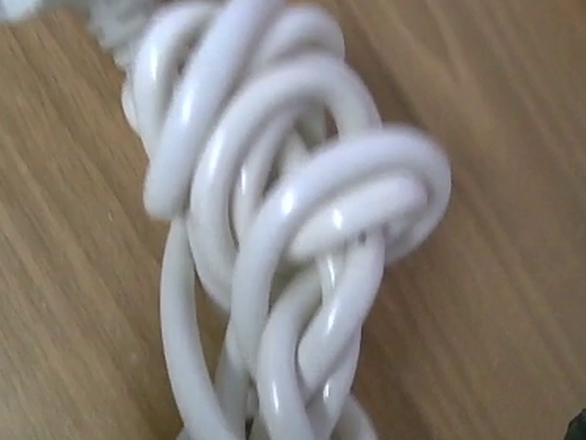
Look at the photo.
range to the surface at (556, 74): 161 mm.
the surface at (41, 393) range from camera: 132 mm.
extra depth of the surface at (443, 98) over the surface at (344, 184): 50 mm.
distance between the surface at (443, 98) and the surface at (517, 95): 20 mm.
